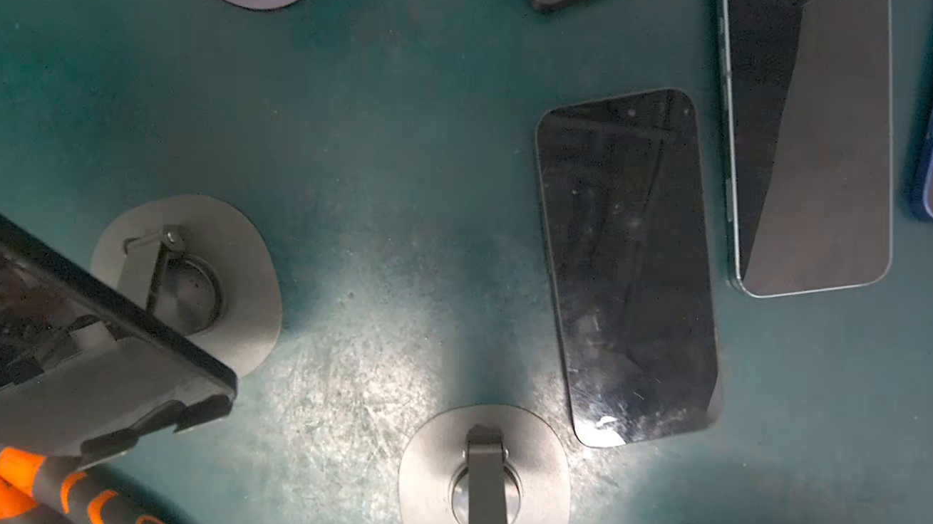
Wider than 20 cm? I mean the black phone at pixel (x=619, y=162). Return a boolean.
False
What's the real length of the black phone at pixel (x=619, y=162), longest dimension?
Probably 14.7 cm.
